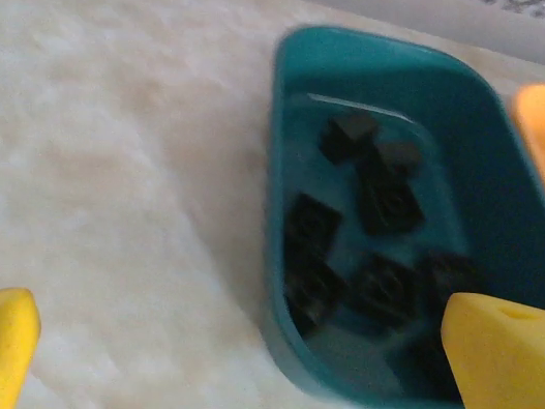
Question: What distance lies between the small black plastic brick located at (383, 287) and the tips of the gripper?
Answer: 158 millimetres.

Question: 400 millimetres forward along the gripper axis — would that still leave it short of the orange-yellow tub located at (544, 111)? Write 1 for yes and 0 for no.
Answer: 0

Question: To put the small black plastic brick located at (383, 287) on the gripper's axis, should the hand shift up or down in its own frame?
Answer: Down.

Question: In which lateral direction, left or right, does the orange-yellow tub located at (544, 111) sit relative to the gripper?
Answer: Right.

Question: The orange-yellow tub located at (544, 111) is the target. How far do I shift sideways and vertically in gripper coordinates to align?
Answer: Right: 237 millimetres / down: 29 millimetres.

